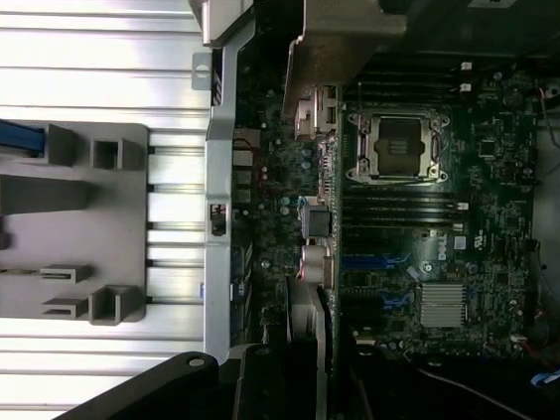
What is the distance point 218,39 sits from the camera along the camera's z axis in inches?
9.67

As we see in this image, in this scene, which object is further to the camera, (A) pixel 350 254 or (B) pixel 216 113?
(A) pixel 350 254

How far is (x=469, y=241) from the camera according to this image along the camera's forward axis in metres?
0.395

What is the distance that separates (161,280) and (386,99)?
0.976 ft

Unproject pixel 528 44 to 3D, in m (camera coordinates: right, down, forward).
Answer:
(0.226, -0.151, 0.349)

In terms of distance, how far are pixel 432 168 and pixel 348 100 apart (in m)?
0.108

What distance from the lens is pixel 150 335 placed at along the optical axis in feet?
1.368

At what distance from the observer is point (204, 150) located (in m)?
0.407

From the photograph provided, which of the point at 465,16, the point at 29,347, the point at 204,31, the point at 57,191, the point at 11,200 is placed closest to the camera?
the point at 204,31

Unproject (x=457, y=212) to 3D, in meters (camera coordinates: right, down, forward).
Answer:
(0.178, 0.003, 0.390)

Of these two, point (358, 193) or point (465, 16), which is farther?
point (358, 193)

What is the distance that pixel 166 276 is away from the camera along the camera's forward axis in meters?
0.415

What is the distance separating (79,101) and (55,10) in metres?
0.097

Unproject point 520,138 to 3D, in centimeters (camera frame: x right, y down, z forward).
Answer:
(24.5, -7.3, 39.1)

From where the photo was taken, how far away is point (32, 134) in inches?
13.77

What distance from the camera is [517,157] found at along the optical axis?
0.392 m

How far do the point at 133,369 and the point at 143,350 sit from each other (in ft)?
0.076

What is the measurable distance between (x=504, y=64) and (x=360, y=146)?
16.8cm

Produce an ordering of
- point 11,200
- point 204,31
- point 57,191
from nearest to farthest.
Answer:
point 204,31
point 11,200
point 57,191

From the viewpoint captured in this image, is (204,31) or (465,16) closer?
(204,31)

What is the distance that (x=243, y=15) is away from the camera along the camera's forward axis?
24.3 centimetres

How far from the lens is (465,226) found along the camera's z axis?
15.53 inches

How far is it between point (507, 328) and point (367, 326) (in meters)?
0.147
